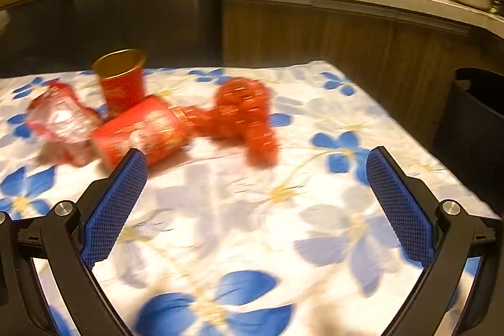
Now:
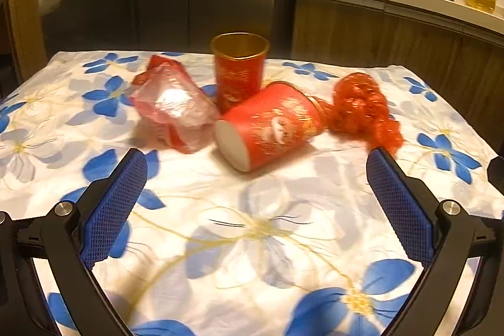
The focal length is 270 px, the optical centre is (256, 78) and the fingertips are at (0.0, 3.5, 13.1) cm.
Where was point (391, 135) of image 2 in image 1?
[260, 141]
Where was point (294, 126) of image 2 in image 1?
[155, 137]
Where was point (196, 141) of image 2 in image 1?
[83, 155]
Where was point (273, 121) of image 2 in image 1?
[133, 134]
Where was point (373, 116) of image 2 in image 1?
[244, 122]
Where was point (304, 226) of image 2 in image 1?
[164, 233]
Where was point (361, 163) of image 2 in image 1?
[238, 170]
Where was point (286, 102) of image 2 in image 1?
[149, 115]
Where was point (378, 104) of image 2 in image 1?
[252, 109]
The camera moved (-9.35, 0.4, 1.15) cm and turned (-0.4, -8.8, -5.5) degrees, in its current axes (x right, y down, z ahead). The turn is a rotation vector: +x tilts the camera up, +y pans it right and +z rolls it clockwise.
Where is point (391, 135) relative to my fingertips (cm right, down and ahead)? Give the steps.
In image 1: (260, 141)
Lens distortion: too large to triangulate
Estimated depth ≈ 23.8 cm
Right of the camera ≈ 13.4 cm
Down from the camera ≈ 5.7 cm
From the fingertips = (right, down, depth) − fingertips = (13.4, 5.7, 23.8) − (0.0, 3.5, 13.1) = (13.4, 2.2, 10.7) cm
Between the fingers? no
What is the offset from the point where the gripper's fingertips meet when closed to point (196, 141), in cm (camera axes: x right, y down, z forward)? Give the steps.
In image 1: (83, 155)
Lens distortion: too large to triangulate
Estimated depth ≈ 24.7 cm
Right of the camera ≈ -5.6 cm
Down from the camera ≈ 6.0 cm
From the fingertips = (right, down, depth) − fingertips = (-5.6, 6.0, 24.7) − (0.0, 3.5, 13.1) = (-5.6, 2.5, 11.6) cm
Between the fingers? no
